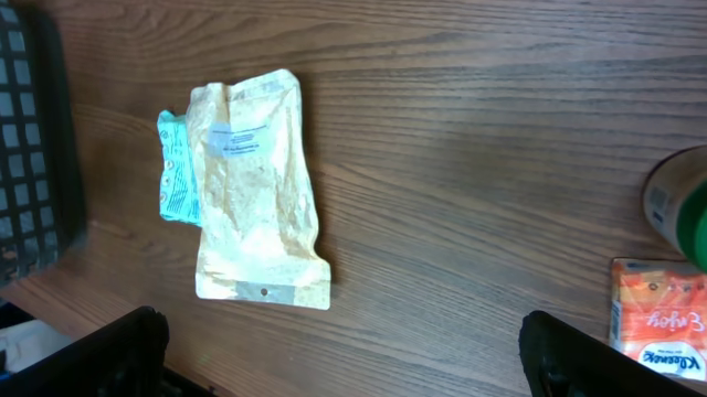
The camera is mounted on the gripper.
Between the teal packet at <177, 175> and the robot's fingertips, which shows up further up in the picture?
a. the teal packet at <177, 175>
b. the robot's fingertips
a.
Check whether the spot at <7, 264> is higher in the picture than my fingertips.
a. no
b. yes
b.
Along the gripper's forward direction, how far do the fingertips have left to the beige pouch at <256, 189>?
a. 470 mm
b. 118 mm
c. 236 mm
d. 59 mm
c.
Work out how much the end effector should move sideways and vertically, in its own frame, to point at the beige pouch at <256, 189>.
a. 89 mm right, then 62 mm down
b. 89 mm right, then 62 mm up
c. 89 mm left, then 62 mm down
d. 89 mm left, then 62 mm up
c.
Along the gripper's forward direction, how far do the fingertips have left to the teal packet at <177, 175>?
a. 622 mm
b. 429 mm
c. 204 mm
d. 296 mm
d.
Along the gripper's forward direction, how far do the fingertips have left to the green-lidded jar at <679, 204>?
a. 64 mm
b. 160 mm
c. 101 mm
c.
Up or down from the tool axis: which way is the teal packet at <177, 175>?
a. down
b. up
a.
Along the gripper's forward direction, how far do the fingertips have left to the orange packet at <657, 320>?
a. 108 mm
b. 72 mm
a.
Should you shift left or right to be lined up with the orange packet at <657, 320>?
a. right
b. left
a.
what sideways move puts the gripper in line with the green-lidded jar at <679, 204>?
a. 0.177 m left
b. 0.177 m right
b.
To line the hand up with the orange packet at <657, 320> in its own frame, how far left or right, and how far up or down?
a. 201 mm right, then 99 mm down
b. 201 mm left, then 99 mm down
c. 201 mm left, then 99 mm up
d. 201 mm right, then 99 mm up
a.
